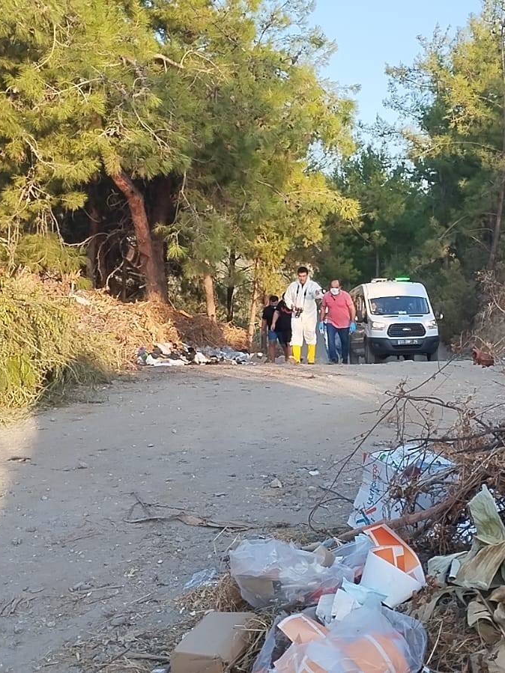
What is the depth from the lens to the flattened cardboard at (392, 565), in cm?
313.7
